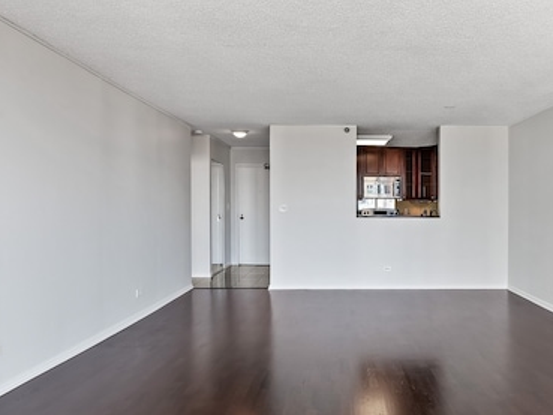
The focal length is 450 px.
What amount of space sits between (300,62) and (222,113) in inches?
93.2

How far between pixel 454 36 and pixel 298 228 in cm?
423

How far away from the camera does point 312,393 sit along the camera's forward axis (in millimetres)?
3014

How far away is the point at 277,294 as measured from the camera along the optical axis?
661cm

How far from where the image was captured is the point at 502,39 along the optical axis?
321 centimetres

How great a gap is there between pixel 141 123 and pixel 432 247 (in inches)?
174

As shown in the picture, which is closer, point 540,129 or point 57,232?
point 57,232

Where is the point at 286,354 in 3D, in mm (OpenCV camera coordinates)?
(105, 1270, 3871)

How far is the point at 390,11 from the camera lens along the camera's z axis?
2.85 meters

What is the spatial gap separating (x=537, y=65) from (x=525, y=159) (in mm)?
2608

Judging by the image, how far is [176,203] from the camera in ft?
21.6

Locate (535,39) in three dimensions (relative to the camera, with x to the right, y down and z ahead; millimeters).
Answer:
(1946, -1262, 3170)

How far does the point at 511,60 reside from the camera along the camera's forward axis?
3.64 meters

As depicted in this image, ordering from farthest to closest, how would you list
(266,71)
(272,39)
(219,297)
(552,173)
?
(219,297) → (552,173) → (266,71) → (272,39)

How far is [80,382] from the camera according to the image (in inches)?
136

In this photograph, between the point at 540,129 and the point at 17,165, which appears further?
the point at 540,129

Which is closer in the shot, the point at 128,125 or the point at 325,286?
the point at 128,125

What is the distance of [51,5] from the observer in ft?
10.3

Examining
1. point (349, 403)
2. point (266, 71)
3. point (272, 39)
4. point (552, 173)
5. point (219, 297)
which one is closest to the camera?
point (349, 403)

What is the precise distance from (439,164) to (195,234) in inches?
177

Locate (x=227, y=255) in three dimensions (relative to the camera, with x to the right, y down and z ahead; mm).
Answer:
(-959, 994, 9444)

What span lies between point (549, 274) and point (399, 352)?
280cm

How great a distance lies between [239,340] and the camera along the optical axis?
14.2 feet
